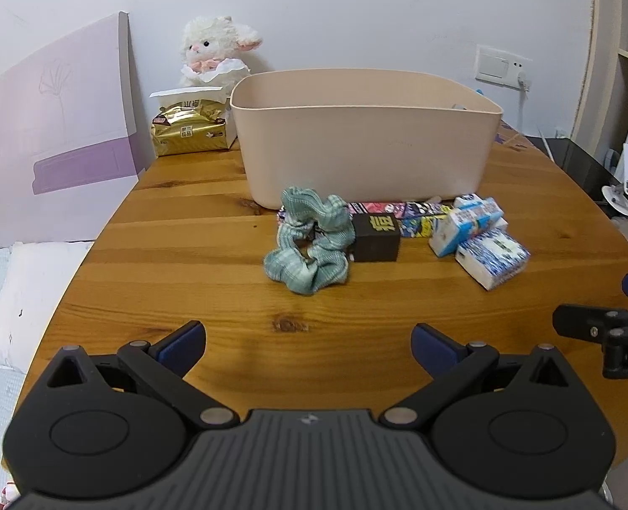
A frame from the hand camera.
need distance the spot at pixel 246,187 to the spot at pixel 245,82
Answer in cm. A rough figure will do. ~15 cm
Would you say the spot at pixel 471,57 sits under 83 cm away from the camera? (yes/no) yes
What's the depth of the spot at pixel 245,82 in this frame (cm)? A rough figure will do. ~37 cm
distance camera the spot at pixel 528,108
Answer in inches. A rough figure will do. ~25 in
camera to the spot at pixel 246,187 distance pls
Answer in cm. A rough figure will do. ~38 cm
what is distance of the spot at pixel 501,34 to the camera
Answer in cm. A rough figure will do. ~51 cm
